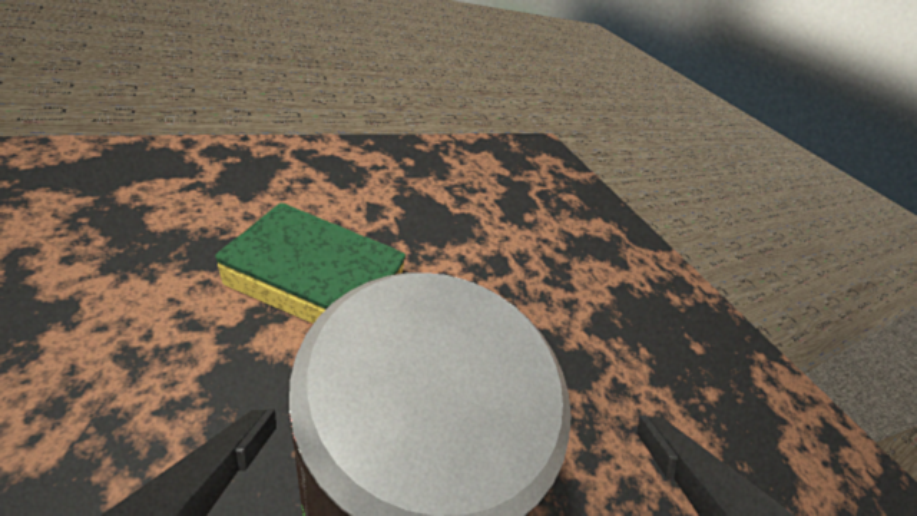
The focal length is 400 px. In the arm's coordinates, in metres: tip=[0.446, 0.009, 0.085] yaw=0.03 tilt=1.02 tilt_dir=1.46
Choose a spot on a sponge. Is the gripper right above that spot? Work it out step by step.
Sponge: at (303, 261)
Spot straight below the gripper: (455, 423)
Error right in the picture ≈ -0.070 m
Error up in the picture ≈ 0.119 m
Picture right, in the arm's axes = (cos(yaw), sin(yaw)) = (cos(0.03), sin(0.03)) = (1.000, 0.030)
Picture up, in the arm's axes = (-sin(yaw), cos(yaw)) = (-0.030, 1.000)
Move = error right × picture right + error up × picture up = -0.070 × (1.000, 0.030) + 0.119 × (-0.030, 1.000) = (-0.074, 0.117) m
Target = tip + move = (0.446, 0.009) + (-0.074, 0.117) = (0.372, 0.126) m
Length of the move = √((-0.074)² + 0.117²) = 0.138 m
Lined up (within 0.02 m)? 0.138 ≥ 0.02, so no
